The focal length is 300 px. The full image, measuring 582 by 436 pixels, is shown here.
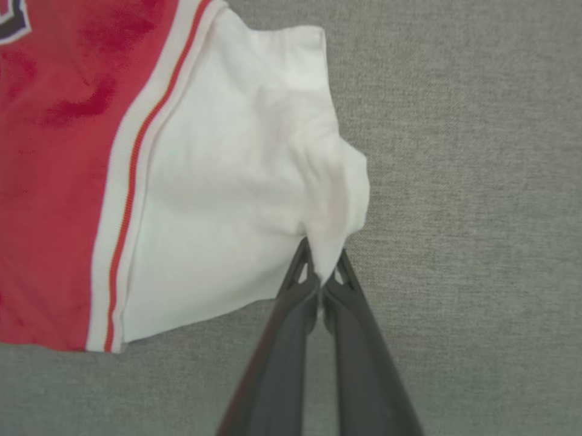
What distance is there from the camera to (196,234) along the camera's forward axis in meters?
0.127

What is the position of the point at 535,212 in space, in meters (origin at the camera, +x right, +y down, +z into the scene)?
(0.107, -0.003, 0.122)

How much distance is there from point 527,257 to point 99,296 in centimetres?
18.7

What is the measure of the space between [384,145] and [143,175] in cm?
10.4

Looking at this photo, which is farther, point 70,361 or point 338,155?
point 70,361

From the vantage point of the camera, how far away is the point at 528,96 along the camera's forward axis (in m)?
0.124

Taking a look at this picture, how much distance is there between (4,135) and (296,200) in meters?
0.135

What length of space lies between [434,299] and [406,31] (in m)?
0.121

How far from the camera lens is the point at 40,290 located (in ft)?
0.433

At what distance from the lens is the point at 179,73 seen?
0.123m

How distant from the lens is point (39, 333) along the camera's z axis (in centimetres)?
13.6

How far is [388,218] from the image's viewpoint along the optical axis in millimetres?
127

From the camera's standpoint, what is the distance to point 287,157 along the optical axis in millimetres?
112

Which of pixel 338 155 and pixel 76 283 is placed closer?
pixel 338 155

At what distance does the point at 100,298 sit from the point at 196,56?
11.0 cm

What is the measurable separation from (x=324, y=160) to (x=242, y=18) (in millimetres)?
83

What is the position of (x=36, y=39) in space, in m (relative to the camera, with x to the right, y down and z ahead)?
(-0.111, -0.078, 0.129)

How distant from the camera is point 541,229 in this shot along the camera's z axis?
122 mm

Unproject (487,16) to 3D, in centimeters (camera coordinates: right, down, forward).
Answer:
(9.0, -9.3, 12.8)

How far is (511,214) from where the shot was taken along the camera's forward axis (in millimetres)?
123
